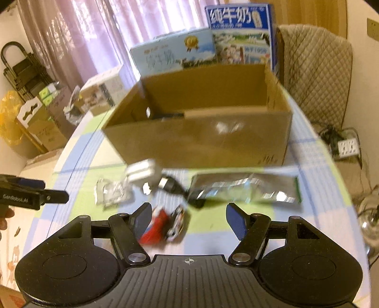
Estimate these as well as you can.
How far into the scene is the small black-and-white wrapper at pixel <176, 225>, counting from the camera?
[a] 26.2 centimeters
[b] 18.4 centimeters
a
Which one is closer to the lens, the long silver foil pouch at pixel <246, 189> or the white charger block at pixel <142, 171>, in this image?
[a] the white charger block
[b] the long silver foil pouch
b
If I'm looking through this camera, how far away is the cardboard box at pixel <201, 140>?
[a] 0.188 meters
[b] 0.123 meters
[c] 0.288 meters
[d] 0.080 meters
c
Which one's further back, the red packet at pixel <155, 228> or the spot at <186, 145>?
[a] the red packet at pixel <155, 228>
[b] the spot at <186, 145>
b
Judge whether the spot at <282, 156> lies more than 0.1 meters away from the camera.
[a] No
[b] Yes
b
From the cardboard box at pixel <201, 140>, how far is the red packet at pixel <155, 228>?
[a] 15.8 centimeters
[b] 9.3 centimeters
a
